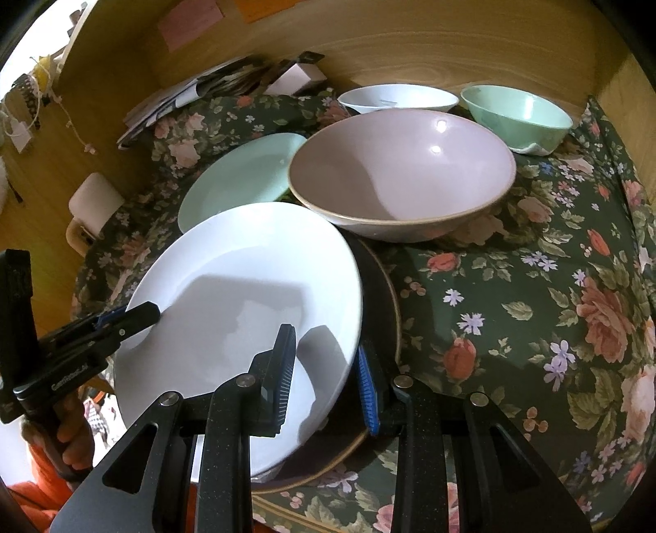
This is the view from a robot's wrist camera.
[request] Which is the far one, the spot at (329,327) or the spot at (239,108)?
A. the spot at (239,108) B. the spot at (329,327)
[reply] A
[request] Give an estimate of the distance between the spot at (329,327) and the spot at (320,77).
A. 34.6 cm B. 8.6 cm C. 17.3 cm
[reply] A
[request] The spot at (454,145) or the spot at (228,370): which one is farther away from the camera?
A. the spot at (228,370) B. the spot at (454,145)
[reply] B
[request] The spot at (320,77) closer than the spot at (503,153)?
A. No B. Yes
[reply] A
[request] Say the depth of the spot at (447,378).
A. 10.8 cm B. 2.6 cm C. 5.4 cm
[reply] A
[request] In the actual world, the spot at (228,370) is how far from the spot at (454,145)?
A. 16.3 cm B. 46.2 cm C. 23.0 cm D. 32.6 cm
[reply] C
